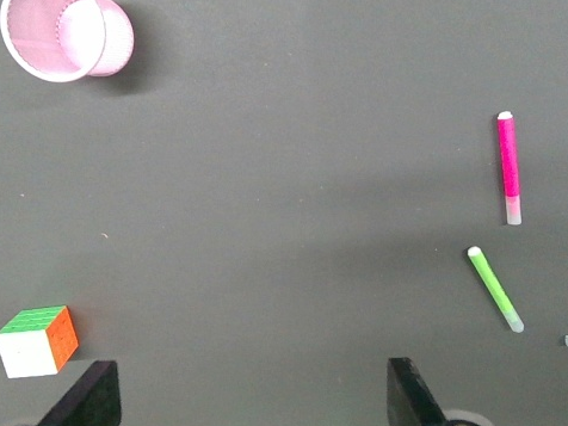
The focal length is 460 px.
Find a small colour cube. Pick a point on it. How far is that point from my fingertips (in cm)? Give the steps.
Where the fingertips would meet: pixel (255, 390), depth ≈ 16.4 cm
Small colour cube: pixel (37, 339), depth ≈ 53.5 cm
Ahead = object depth - fingertip depth = 53.5 - 16.4 = 37.1 cm
Right of the fingertips ≈ -27.7 cm
Down from the fingertips ≈ 8.3 cm
Total distance = √(ahead² + right² + down²) = √(37.1² + (-27.7)² + 8.3²) = 47.0 cm
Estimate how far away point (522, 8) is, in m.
0.482
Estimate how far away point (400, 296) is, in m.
0.581
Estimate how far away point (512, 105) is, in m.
0.511
